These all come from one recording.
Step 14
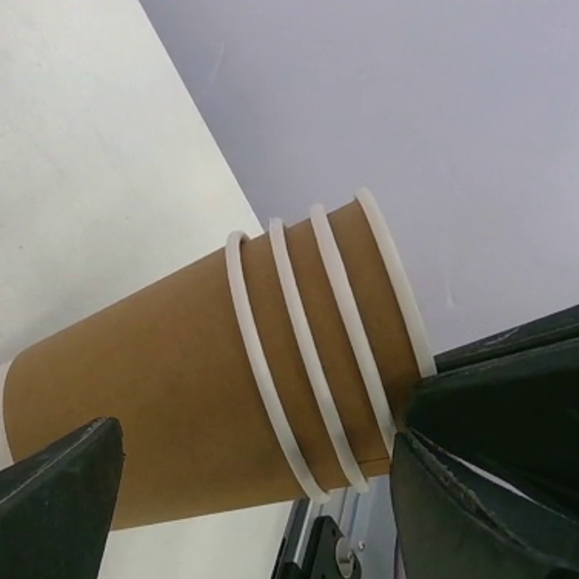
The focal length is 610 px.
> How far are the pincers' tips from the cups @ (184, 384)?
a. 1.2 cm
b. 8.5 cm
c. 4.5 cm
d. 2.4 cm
d. 2.4 cm
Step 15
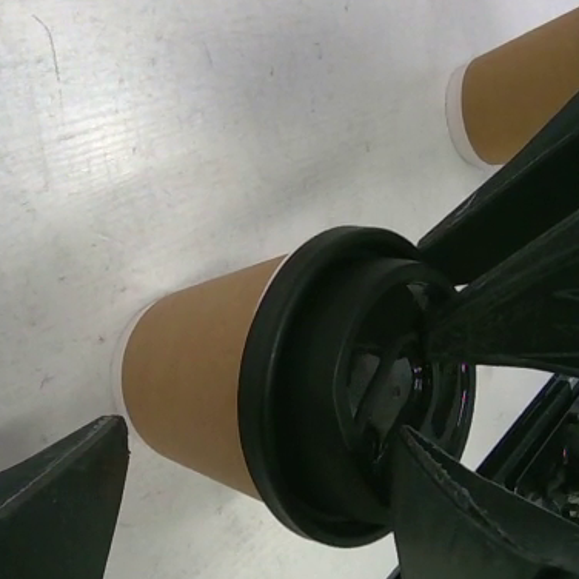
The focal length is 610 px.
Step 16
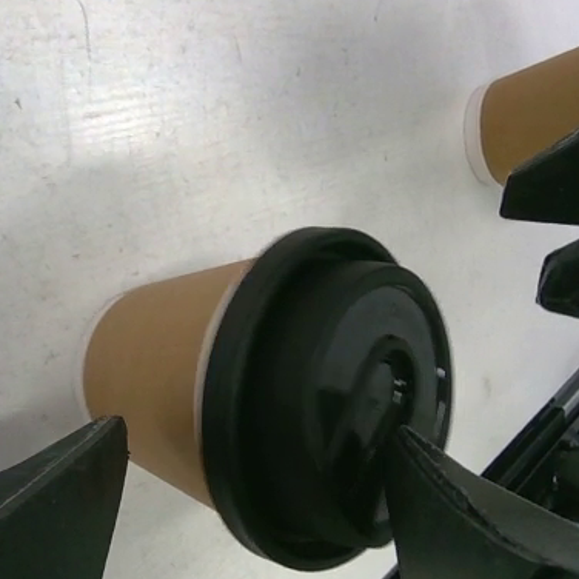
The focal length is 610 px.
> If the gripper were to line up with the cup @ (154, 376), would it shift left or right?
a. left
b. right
a. left
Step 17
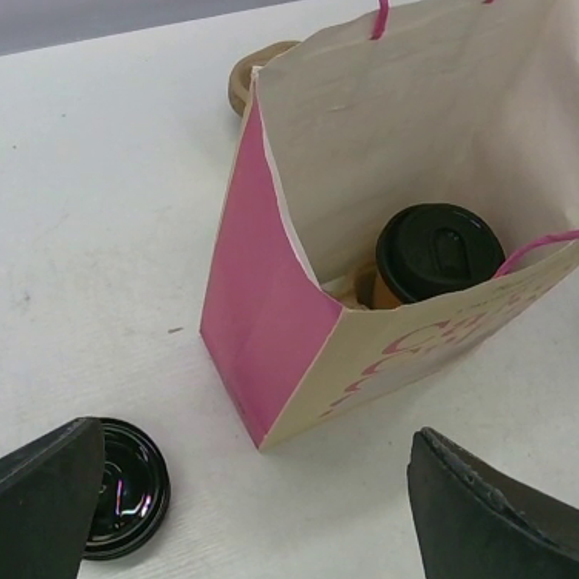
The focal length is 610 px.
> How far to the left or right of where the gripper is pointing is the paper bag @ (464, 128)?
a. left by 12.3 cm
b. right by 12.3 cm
b. right by 12.3 cm
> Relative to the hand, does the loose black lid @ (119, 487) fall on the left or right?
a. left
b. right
a. left
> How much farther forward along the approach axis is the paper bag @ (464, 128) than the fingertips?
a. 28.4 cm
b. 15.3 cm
a. 28.4 cm
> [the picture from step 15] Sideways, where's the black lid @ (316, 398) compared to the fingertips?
Right by 1.4 cm.
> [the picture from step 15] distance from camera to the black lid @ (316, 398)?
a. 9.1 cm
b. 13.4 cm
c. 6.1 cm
b. 13.4 cm
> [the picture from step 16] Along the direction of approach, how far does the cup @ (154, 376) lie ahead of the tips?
1.6 cm.
